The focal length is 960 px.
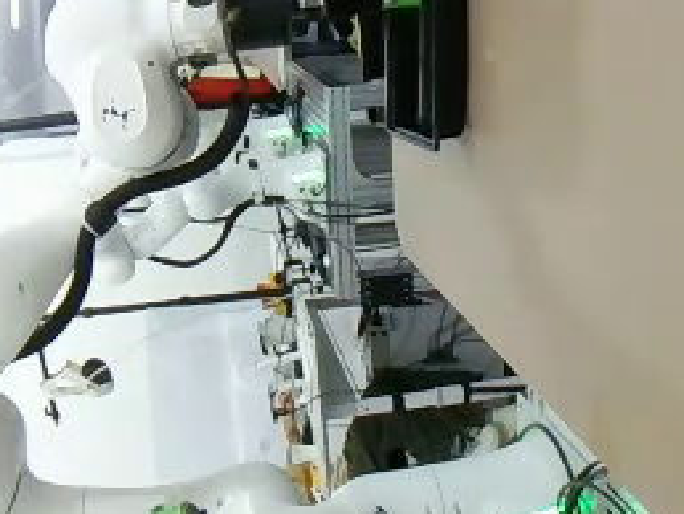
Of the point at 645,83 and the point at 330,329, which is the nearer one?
the point at 645,83

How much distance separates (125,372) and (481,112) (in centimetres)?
231.3

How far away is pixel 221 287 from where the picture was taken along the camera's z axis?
10.100 feet

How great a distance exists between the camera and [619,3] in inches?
19.37

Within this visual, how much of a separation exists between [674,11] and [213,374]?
2470 mm

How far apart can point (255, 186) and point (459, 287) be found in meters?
2.008

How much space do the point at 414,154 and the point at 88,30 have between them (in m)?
0.357

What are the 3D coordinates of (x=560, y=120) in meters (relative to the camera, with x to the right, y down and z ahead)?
(0.137, -0.087, 0.594)

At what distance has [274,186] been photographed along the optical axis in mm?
2799

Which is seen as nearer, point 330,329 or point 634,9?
point 634,9

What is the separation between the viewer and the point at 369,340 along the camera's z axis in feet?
10.714

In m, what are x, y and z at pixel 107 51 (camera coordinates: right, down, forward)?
(-0.216, -0.182, 0.844)

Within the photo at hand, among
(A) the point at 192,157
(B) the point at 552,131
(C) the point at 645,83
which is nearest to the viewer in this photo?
(C) the point at 645,83

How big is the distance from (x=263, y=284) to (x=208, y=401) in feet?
1.391

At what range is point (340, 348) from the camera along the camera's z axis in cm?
313.9

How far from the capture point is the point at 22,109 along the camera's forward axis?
6.200 meters

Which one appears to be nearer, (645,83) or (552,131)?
(645,83)

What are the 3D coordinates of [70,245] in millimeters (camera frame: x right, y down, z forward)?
(-274, -11, 944)

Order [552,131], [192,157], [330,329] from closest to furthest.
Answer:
[552,131] < [192,157] < [330,329]

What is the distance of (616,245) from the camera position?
1.733 feet

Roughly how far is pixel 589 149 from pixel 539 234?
0.360ft

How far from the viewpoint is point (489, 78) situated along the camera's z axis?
2.401 feet

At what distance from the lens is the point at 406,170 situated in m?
1.034
